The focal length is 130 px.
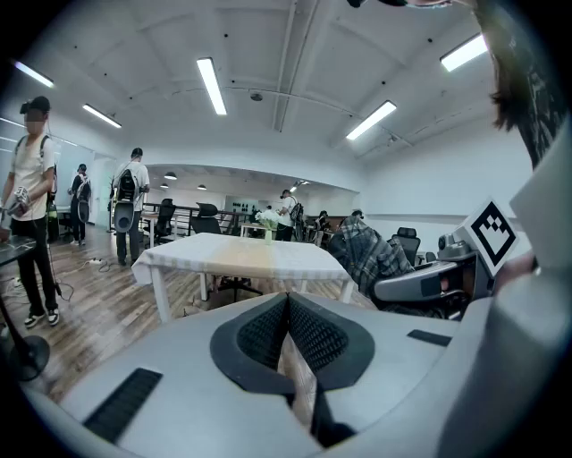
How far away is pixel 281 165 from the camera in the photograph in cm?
358.6

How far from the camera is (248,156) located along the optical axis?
340.6 cm

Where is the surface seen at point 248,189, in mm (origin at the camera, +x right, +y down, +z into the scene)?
(-1619, -1696, 5691)

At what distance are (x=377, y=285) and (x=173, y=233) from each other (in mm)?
4845

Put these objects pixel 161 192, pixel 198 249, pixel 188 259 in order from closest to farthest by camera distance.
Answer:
1. pixel 188 259
2. pixel 198 249
3. pixel 161 192

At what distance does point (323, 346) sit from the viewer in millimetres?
65

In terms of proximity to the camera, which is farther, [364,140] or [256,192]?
[256,192]

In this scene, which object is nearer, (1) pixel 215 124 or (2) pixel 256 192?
(1) pixel 215 124

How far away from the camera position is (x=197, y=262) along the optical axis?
60.4 cm

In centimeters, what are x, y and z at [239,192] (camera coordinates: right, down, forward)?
(-200.2, -153.2, 563.3)

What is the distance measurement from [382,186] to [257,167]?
3589 millimetres

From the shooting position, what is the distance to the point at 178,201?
16.945ft

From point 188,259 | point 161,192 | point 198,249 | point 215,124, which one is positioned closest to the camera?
point 188,259

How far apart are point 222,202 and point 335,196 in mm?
4919

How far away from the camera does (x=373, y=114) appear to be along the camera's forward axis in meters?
1.642

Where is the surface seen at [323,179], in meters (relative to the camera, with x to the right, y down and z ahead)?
(1.109, -1.447, 3.824)

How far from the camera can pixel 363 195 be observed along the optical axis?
4.048m

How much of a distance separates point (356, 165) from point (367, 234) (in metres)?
4.873

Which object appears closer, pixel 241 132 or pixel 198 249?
pixel 198 249

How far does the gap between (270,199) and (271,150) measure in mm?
2586

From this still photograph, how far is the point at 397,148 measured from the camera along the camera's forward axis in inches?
107.84

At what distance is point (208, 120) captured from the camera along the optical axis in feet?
9.904

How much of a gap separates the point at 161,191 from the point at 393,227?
885.2 centimetres
